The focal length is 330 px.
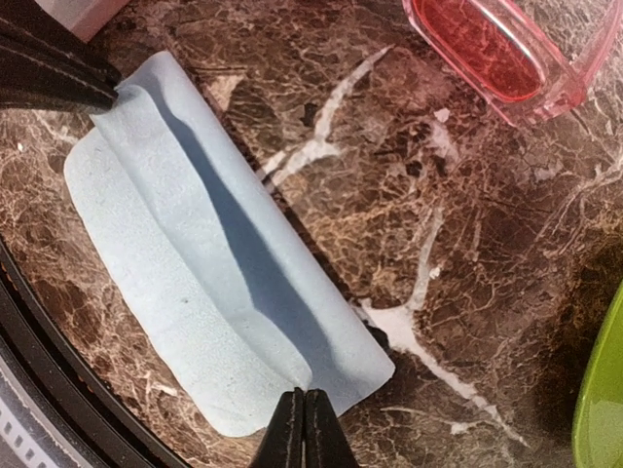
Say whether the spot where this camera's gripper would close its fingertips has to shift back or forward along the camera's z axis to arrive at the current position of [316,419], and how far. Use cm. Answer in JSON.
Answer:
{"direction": "back", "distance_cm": 1.9}

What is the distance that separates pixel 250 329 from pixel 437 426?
0.282ft

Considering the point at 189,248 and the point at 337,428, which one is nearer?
the point at 337,428

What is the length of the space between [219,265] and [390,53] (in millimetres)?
96

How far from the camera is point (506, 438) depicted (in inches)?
4.40

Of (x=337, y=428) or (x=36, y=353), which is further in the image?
(x=36, y=353)

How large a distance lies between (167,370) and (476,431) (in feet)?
0.43

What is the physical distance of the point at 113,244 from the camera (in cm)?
11.6

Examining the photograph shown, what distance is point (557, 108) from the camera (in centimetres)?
7.4

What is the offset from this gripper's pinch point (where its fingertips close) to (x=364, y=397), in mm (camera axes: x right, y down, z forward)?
(23, 8, 19)

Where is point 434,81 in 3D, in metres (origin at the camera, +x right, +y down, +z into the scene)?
(0.047, -0.055, 0.104)

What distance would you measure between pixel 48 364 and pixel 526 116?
23.4 centimetres

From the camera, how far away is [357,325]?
4.31 inches

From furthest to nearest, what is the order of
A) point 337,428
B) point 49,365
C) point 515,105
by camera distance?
point 49,365
point 515,105
point 337,428

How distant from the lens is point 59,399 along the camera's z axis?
0.12m

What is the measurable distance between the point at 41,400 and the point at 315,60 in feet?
0.69

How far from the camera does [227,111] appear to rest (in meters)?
0.11

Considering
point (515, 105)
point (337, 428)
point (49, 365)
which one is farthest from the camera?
point (49, 365)

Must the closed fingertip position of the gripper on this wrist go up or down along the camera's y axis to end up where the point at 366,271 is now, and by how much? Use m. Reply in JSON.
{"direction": "up", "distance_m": 0.040}

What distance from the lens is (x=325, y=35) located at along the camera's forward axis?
0.11 meters

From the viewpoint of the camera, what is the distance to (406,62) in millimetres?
105

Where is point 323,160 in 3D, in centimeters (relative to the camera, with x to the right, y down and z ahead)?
(0.7, -2.5, 10.9)

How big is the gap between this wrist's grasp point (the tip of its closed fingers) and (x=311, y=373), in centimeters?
1.7

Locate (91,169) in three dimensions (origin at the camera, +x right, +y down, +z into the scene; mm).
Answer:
(-85, -26, 114)

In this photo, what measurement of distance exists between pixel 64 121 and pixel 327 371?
14.8cm

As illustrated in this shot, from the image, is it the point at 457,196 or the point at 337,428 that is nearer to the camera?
the point at 337,428

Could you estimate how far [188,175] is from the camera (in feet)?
0.36
